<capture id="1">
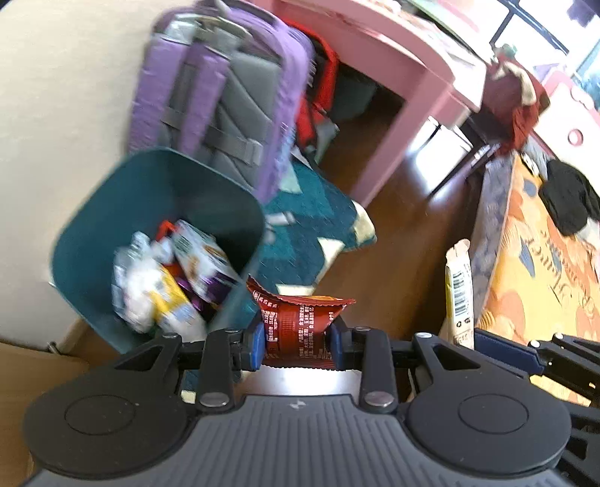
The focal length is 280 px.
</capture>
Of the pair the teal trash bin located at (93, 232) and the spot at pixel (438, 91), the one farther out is the spot at pixel (438, 91).
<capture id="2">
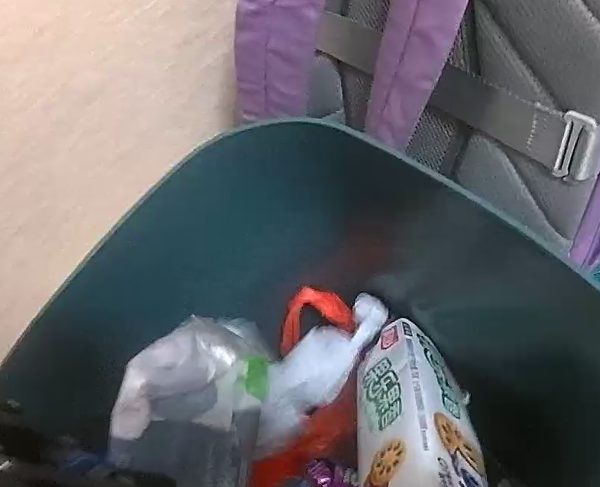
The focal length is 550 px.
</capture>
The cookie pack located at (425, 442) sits 22.7 cm from the camera.
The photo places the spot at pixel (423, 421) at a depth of 24.3 cm.
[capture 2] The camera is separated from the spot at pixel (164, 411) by 20.7 cm.
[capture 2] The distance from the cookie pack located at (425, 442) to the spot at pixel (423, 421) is 1.7 cm.
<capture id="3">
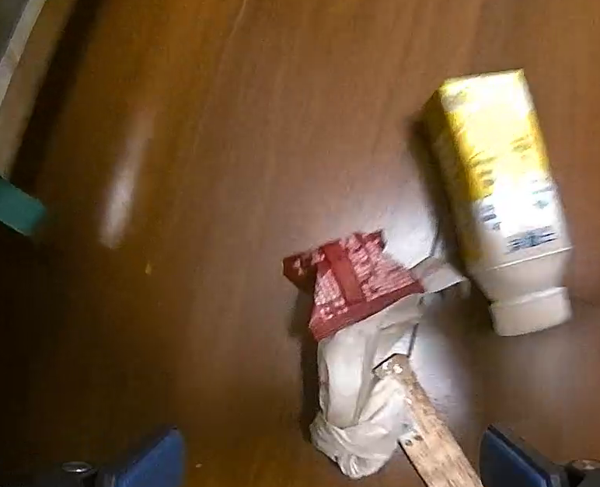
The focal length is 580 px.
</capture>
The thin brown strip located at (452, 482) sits 29.2 cm from the camera.
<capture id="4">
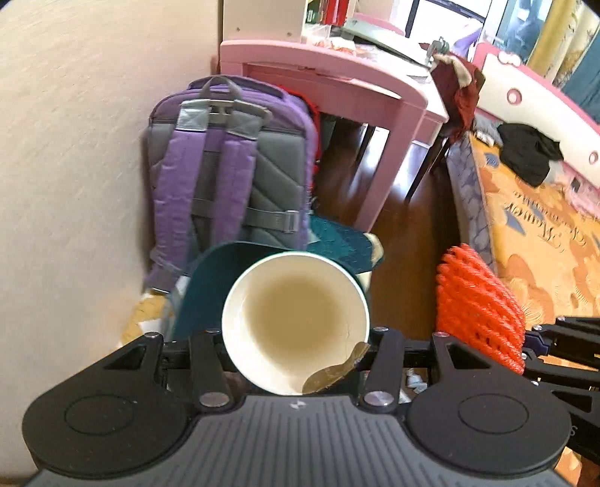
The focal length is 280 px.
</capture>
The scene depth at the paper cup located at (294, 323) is 11.2 cm.
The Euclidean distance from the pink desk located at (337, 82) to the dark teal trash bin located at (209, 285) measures 51.0 cm.
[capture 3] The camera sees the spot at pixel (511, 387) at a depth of 30.3 cm.
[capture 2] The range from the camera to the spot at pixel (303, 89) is 39.2 cm.
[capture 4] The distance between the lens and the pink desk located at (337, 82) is 55.3 cm.
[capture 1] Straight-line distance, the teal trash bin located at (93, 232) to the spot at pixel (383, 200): 114.5 cm.
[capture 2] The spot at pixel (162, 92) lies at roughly 48.7 cm from the camera.
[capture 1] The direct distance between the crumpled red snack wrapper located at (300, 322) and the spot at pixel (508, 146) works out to 152.4 cm.
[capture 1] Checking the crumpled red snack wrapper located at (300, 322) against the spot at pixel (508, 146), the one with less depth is the crumpled red snack wrapper located at (300, 322).
